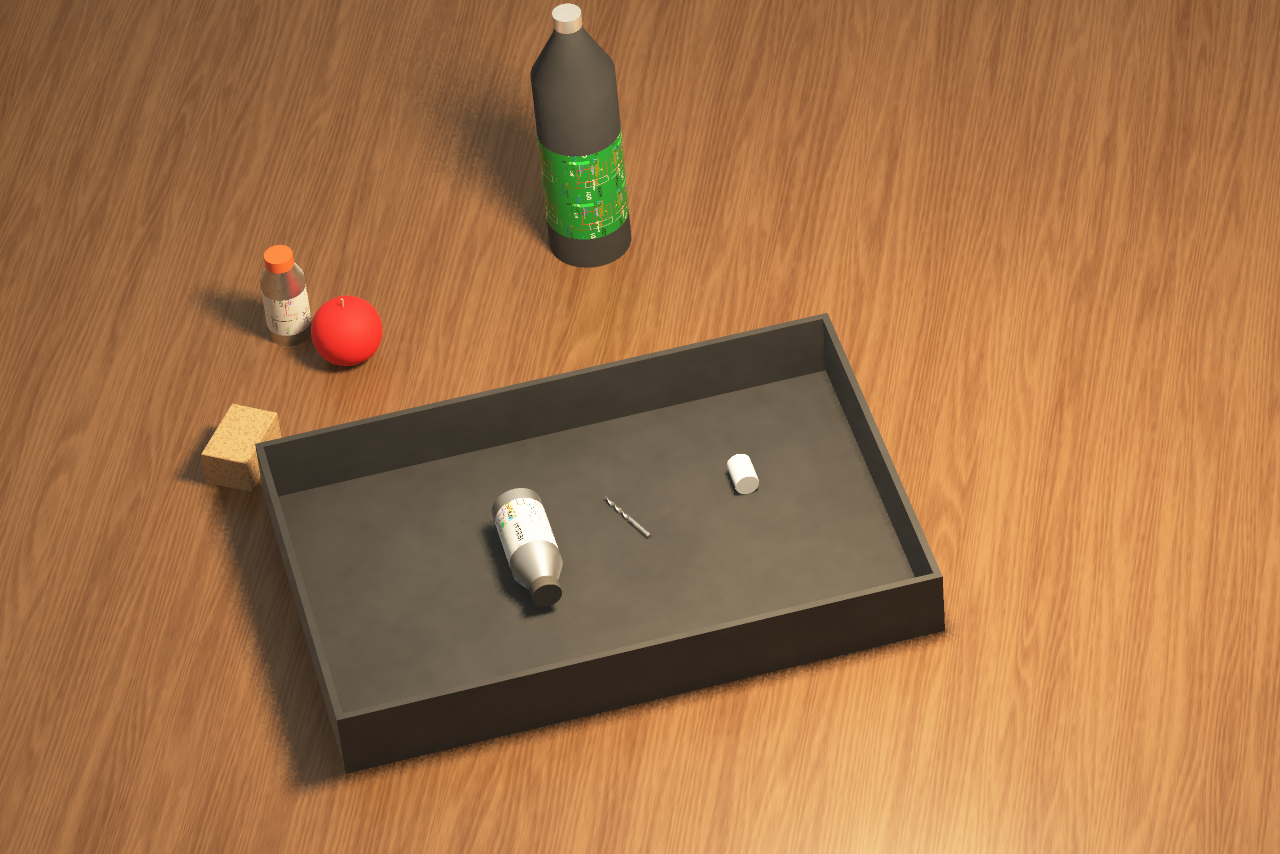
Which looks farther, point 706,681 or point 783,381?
point 783,381

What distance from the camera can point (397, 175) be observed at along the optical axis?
5.292m

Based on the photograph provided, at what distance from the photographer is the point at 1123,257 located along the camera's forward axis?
5110 millimetres

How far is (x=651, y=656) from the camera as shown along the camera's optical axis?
465.4cm

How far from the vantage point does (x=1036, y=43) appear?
537.7cm

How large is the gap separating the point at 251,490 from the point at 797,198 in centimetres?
69.9

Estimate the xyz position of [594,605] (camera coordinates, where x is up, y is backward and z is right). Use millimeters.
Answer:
(-176, -4790, -45)

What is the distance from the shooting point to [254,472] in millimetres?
4942

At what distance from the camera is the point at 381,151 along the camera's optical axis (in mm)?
5323

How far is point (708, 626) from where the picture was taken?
475.7 cm

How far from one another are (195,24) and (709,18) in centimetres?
58.5

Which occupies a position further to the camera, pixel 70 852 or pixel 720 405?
pixel 720 405

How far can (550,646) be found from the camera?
4753mm

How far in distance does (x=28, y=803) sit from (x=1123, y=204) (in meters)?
1.355

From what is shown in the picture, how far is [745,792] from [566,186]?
2.593 ft

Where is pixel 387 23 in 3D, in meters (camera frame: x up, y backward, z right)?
(0.456, -5.486, -0.285)

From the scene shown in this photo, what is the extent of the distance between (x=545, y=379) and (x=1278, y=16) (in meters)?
1.009

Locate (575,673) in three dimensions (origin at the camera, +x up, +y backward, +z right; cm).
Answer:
(-23.6, -464.3, -6.2)

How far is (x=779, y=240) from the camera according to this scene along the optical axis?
5.169 m

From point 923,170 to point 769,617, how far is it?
758mm

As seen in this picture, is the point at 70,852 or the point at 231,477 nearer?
the point at 70,852
